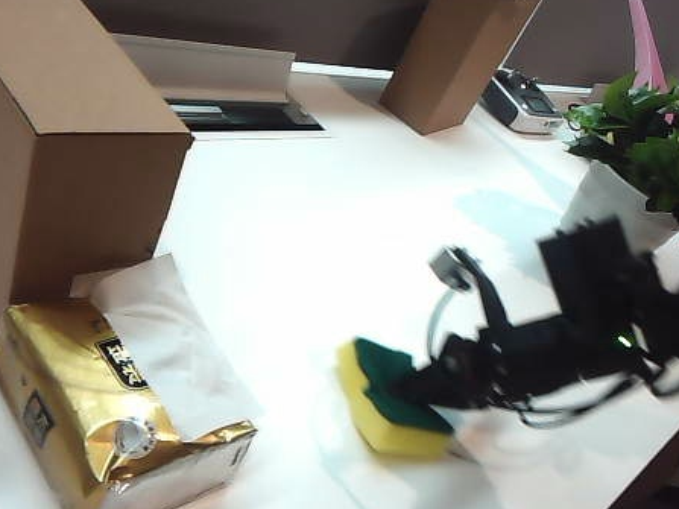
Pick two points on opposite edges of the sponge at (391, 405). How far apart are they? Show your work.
Real size ≈ 10.7 cm
Edge pixels: (353, 341), (421, 456)
Apparent size = √((421 − 353)² + (456 − 341)²) = 134 px
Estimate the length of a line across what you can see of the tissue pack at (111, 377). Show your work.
Real size ≈ 14.0 cm
Edge pixels: (71, 299), (177, 504)
Apparent size = √((177 − 71)² + (504 − 299)²) = 231 px
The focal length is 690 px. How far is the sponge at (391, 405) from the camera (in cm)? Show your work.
Distance from the camera = focal length × real size ÷ apparent size = 690 × 10.7 ÷ 134 = 55.1 cm
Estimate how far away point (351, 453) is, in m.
0.519
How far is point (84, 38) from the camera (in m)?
0.433
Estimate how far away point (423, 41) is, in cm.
104.3
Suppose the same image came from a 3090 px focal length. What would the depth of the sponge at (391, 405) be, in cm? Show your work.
Distance from the camera = focal length × real size ÷ apparent size = 3090 × 10.7 ÷ 134 = 246.7 cm
